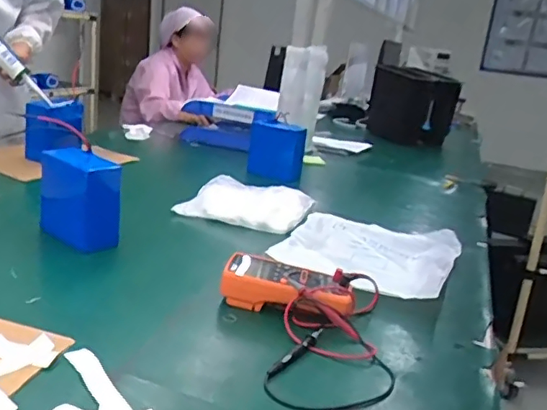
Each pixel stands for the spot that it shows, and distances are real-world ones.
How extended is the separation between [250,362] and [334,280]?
19.5cm

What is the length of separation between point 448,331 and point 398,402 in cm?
19.1

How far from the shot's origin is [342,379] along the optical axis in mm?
646

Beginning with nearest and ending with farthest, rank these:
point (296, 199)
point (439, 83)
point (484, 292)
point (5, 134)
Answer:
point (484, 292), point (296, 199), point (5, 134), point (439, 83)

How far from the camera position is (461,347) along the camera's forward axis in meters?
0.741

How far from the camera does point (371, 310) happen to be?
2.681 ft

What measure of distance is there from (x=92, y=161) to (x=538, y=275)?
1.464m

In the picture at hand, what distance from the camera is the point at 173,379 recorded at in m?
0.607

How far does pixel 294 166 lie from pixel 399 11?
1.100 metres

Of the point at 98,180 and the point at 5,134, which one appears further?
the point at 5,134

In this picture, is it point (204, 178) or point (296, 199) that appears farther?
point (204, 178)

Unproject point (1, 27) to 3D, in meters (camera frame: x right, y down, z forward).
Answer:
(-0.638, -0.416, 1.273)

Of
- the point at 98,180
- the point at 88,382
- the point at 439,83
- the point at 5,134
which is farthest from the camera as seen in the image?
the point at 439,83

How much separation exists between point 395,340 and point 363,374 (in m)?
0.100

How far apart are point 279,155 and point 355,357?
31.43 inches

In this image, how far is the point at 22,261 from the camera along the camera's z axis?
31.82 inches

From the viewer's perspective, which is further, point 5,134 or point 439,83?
point 439,83

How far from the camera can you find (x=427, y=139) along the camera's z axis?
2.299 m

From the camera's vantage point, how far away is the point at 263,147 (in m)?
1.407

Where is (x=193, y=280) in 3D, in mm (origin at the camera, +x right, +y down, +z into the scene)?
(-126, 120, 876)

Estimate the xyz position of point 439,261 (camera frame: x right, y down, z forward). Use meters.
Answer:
(0.301, 0.103, 1.027)

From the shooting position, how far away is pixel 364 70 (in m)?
2.594

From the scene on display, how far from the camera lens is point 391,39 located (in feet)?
8.354
